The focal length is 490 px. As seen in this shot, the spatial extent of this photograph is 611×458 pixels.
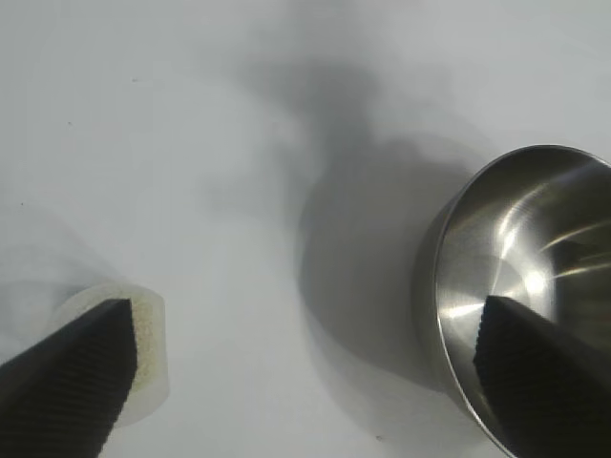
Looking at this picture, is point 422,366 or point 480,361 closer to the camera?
point 480,361

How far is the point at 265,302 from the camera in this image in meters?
0.354

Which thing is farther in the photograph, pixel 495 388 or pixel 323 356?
pixel 323 356

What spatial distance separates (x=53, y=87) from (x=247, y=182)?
0.146 m

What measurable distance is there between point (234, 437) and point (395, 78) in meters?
0.307

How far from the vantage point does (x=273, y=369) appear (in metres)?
0.346

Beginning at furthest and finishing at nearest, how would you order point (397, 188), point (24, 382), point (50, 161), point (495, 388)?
point (397, 188) → point (50, 161) → point (495, 388) → point (24, 382)

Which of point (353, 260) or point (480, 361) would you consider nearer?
point (480, 361)

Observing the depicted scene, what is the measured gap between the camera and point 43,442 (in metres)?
0.084

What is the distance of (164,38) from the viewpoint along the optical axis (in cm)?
36.9

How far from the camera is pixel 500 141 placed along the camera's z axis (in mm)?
441

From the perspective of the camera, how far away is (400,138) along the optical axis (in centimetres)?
41.2

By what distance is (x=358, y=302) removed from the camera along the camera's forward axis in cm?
37.2

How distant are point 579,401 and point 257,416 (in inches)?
11.36

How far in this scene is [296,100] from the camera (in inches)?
15.43

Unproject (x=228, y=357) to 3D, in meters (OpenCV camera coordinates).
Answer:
(-0.057, 0.097, 0.340)

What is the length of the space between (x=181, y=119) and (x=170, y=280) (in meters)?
0.117

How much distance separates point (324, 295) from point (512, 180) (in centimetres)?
15.6

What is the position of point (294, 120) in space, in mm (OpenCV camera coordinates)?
(-13, -75, 388)

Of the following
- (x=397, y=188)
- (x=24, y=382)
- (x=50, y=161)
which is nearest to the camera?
(x=24, y=382)

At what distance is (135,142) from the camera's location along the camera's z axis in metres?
0.349

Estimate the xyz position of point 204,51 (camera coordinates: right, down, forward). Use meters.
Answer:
(-0.081, -0.126, 0.377)

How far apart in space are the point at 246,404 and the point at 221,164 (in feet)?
0.558
